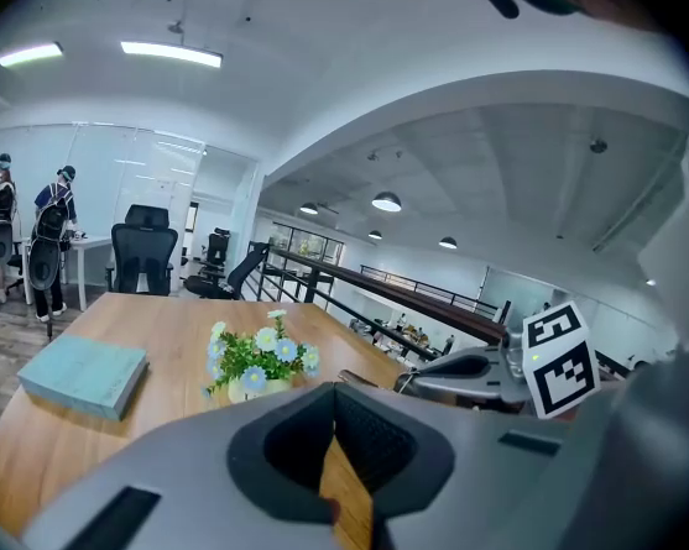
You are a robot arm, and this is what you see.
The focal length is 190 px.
(1) What's the distance to pixel (374, 246) from the camera position?
Solution: Around 19.7 feet
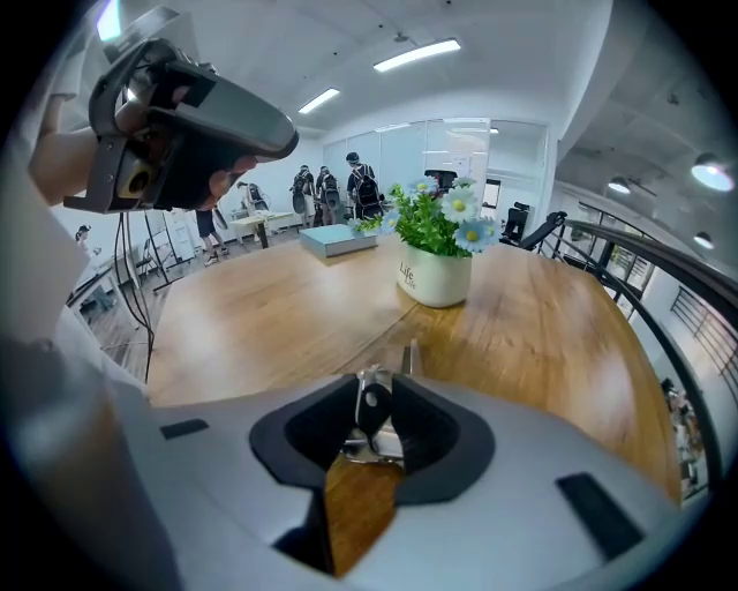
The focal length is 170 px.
(2) What's the distance to pixel (468, 151) from the camera position?
Solution: Around 6.7 feet
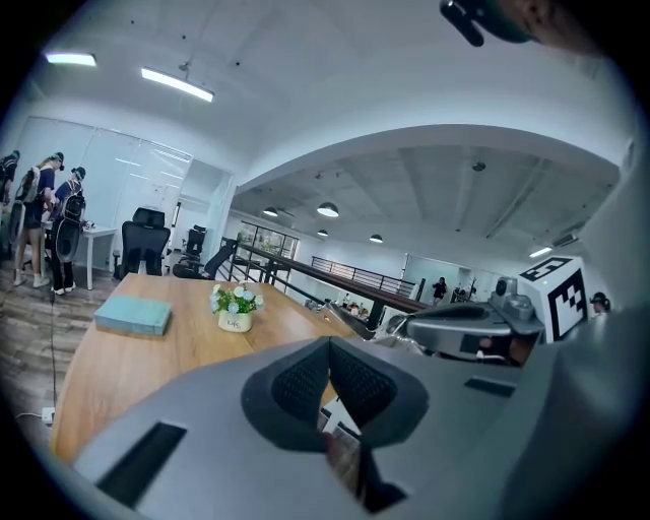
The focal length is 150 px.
(3) What's the distance to pixel (237, 150) from the camera position?
Solution: Around 7.8 feet
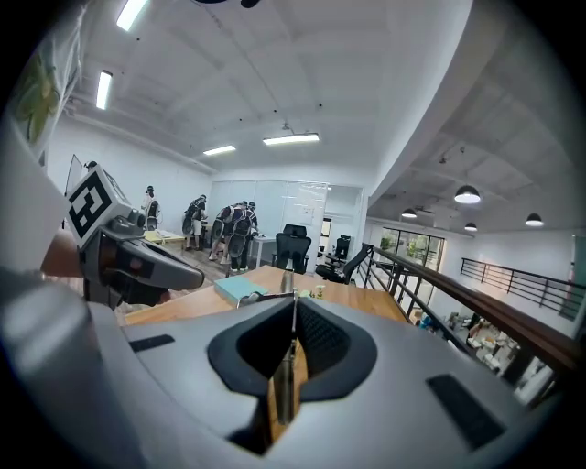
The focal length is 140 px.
(4) What's the distance to pixel (305, 211) from the camera position?
Solution: Around 11.0 feet
